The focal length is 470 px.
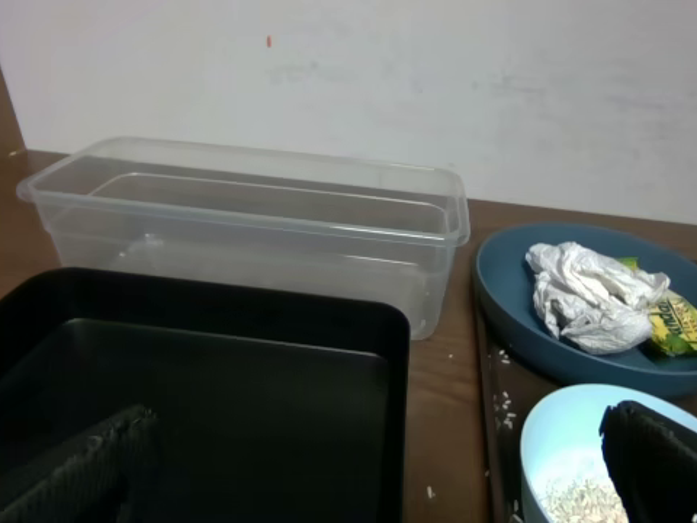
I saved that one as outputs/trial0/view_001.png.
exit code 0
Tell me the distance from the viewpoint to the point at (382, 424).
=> ~0.292 m
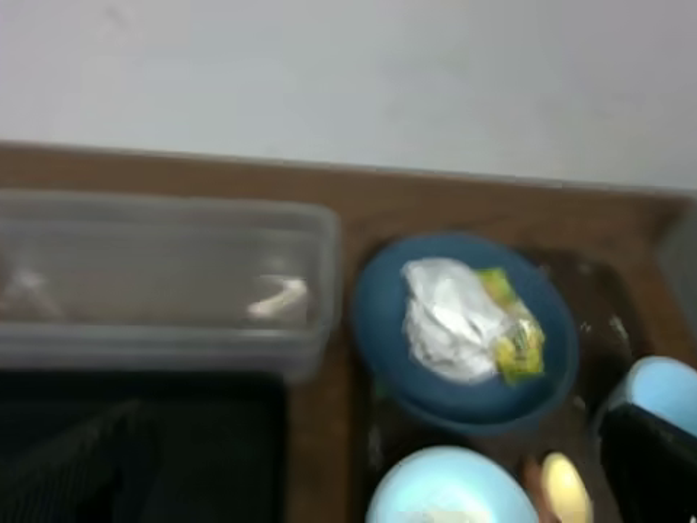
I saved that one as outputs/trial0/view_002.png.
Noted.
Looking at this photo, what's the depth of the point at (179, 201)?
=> ~0.428 m
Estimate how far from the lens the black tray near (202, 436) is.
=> ~0.383 m
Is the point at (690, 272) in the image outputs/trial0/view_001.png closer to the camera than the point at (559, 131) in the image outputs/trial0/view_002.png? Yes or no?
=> Yes
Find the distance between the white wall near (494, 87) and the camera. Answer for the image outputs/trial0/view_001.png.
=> ~0.534 m
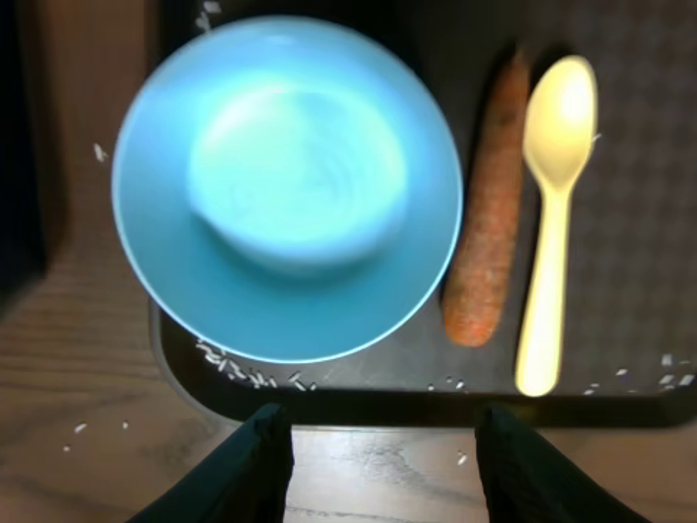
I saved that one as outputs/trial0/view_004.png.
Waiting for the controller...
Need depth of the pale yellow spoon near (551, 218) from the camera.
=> ~0.207 m
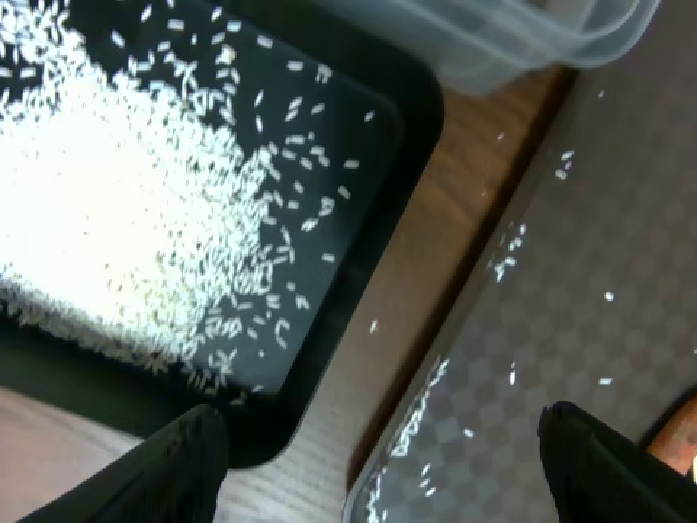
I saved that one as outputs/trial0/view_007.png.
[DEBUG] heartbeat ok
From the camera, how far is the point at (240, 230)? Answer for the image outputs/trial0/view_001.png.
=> ~0.326 m
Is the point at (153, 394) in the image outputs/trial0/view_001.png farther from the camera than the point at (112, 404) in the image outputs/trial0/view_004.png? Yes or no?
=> Yes
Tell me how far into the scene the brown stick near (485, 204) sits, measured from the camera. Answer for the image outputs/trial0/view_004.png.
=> ~0.195 m
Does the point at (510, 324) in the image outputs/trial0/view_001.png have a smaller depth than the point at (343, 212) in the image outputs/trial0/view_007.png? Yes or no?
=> No
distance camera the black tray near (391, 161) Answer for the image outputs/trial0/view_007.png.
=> ~0.226 m
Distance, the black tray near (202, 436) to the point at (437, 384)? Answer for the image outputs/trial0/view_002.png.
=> ~0.203 m
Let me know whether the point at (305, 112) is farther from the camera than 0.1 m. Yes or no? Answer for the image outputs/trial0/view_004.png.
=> Yes
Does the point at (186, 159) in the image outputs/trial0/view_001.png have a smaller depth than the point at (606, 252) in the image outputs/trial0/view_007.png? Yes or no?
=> No
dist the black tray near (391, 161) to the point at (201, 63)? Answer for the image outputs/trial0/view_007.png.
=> ~0.097 m
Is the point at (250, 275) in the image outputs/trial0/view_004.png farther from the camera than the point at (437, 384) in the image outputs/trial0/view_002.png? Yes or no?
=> No
